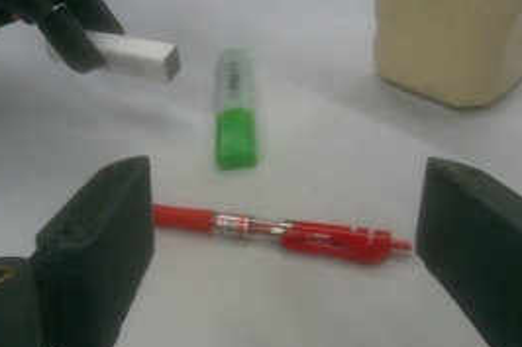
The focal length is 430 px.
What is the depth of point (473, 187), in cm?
8.4
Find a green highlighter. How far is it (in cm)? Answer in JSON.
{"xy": [236, 157], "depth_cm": 24.5}
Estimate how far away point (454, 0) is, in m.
0.218
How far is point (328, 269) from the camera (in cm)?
19.5
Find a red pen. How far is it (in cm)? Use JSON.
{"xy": [362, 246], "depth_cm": 19.1}
